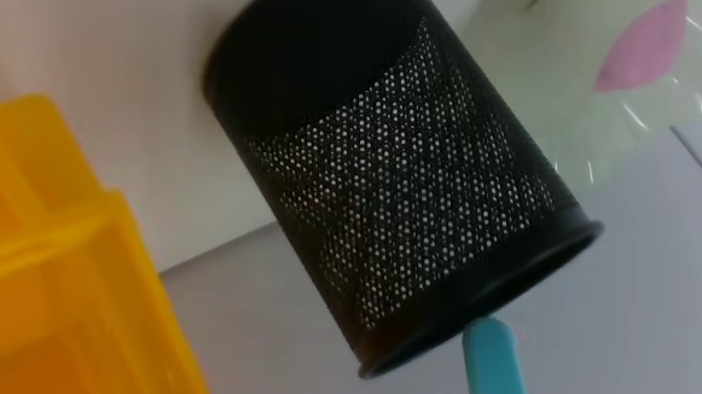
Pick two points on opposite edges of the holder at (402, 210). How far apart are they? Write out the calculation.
Actual size ~ 7.5 cm
Edge pixels: (275, 217), (489, 80)
Size in the image = sqrt((489 - 275)**2 + (217 - 80)**2) = 254 px
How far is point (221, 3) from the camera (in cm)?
20.3
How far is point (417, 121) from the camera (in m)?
0.20
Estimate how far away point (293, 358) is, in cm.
35.0
